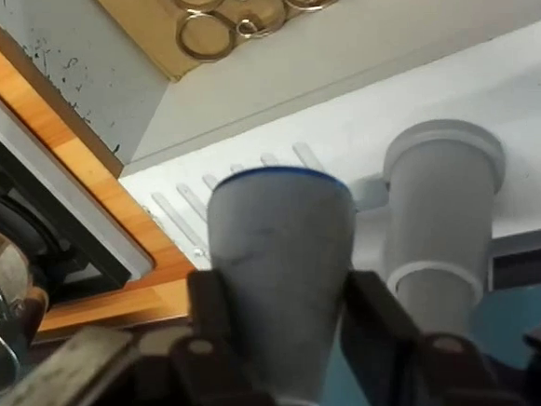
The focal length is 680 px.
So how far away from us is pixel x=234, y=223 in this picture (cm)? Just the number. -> 16.5
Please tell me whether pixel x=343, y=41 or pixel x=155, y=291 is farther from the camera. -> pixel x=155, y=291
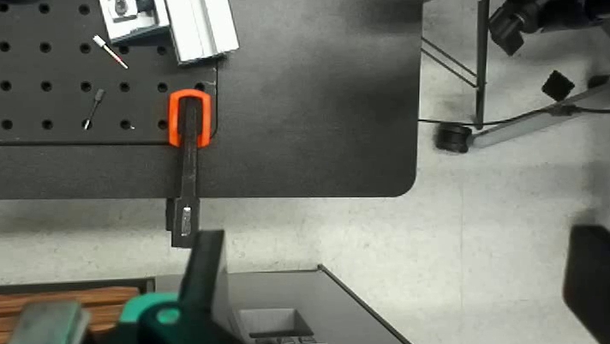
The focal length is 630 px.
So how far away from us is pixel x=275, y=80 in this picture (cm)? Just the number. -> 58.7
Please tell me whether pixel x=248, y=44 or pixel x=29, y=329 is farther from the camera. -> pixel x=248, y=44
